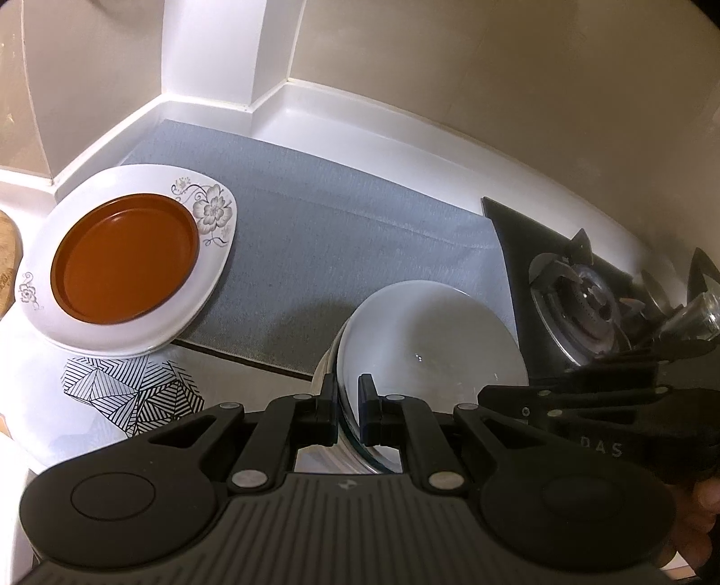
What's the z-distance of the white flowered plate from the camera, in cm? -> 20.3cm
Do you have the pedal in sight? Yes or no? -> no
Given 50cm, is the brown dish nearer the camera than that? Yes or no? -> yes
